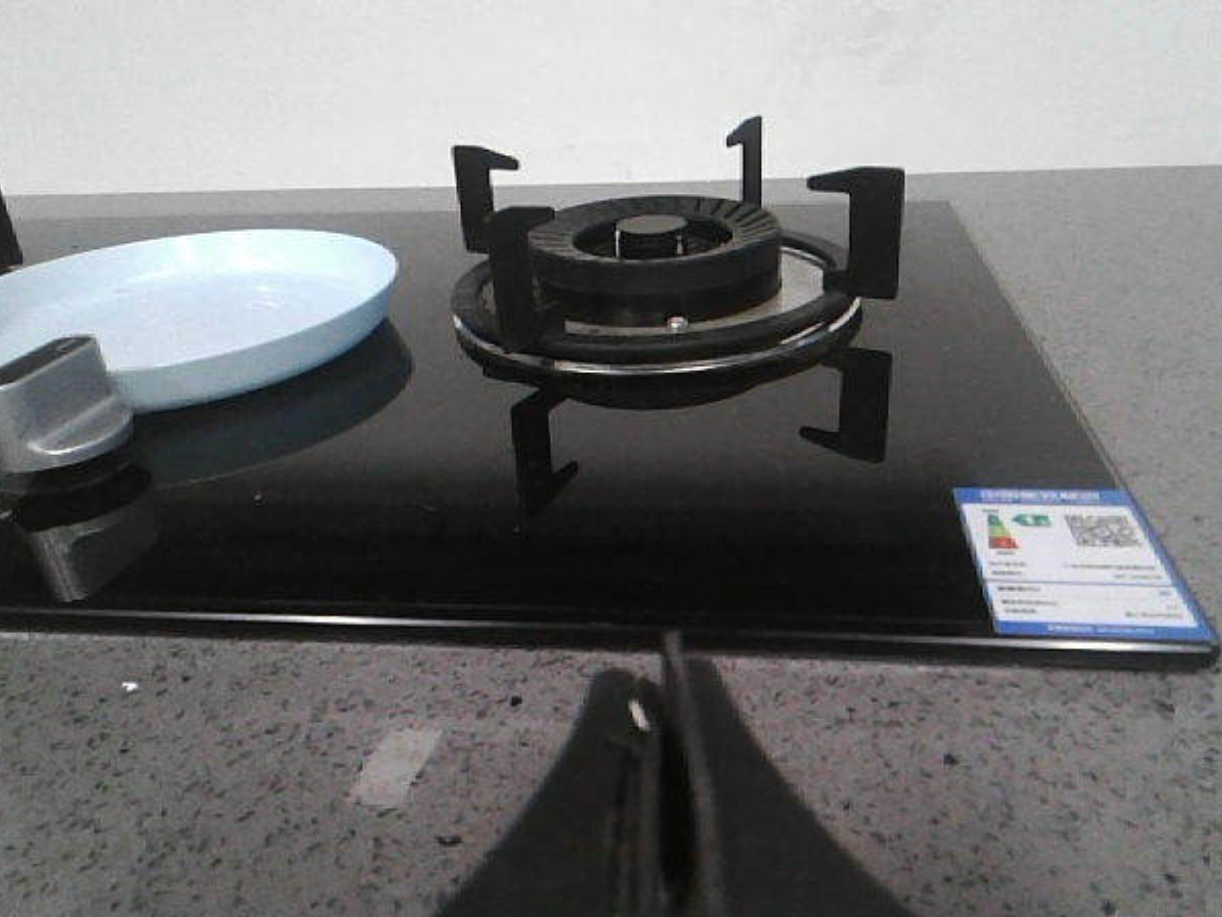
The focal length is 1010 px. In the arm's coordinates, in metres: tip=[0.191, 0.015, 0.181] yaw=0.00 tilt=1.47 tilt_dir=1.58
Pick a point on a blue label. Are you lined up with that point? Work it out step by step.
Blue label: pixel (1075, 557)
Spot straight below the gripper: below the picture
Error right in the picture ≈ 0.100 m
Error up in the picture ≈ 0.126 m
Picture right, in the arm's axes = (cos(yaw), sin(yaw)) = (cos(0.00), sin(0.00)) = (1.000, 0.000)
Picture up, in the arm's axes = (-sin(yaw), cos(yaw)) = (0.000, 1.000)
Move = error right * picture right + error up * picture up = 0.100 * (1.000, 0.000) + 0.126 * (0.000, 1.000) = (0.100, 0.126) m
New position = tip + move = (0.191, 0.015) + (0.100, 0.126) = (0.291, 0.141) m
Length of the move = sqrt(0.100^2 + 0.126^2) = 0.161 m
Lined up (within 0.02 m)? 0.161 >= 0.02, so no
